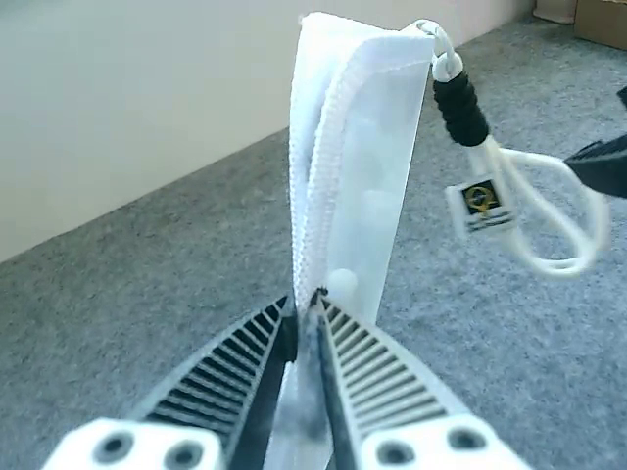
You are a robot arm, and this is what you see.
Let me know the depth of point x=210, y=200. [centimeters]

58.7 centimeters

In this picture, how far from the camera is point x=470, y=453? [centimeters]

7.3 centimeters

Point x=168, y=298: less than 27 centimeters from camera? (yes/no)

no

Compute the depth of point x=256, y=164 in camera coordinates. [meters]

0.623 meters

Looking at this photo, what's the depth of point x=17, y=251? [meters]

0.620 meters

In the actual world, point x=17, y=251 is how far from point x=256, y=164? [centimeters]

35.5 centimeters

